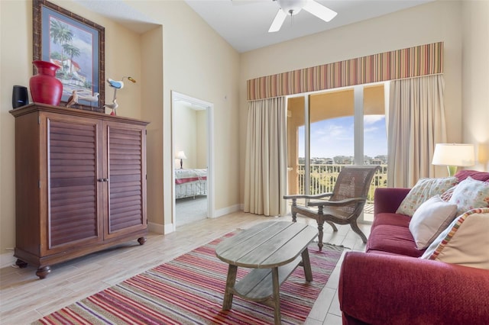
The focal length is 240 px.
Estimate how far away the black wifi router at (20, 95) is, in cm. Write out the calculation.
Opposite edges: (16, 85), (16, 108)
Physical size ≈ 23.0 cm
Apparent size = 108 − 85 = 23 px
Distance from the camera = focal length × physical size ÷ apparent size = 240 × 23.0 ÷ 23 = 240.0 cm
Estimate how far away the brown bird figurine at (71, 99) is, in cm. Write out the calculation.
Opposite edges: (76, 90), (67, 107)
Physical size ≈ 19.9 cm
Apparent size = √((76 − 67)² + (107 − 90)²) = 19 px
Distance from the camera = focal length × physical size ÷ apparent size = 240 × 19.9 ÷ 19 = 251.4 cm
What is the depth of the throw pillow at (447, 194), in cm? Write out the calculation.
Opposite edges: (455, 185), (444, 201)
Physical size ≈ 15.9 cm
Apparent size = √((455 − 444)² + (201 − 185)²) = 19 px
Distance from the camera = focal length × physical size ÷ apparent size = 240 × 15.9 ÷ 19 = 200.8 cm
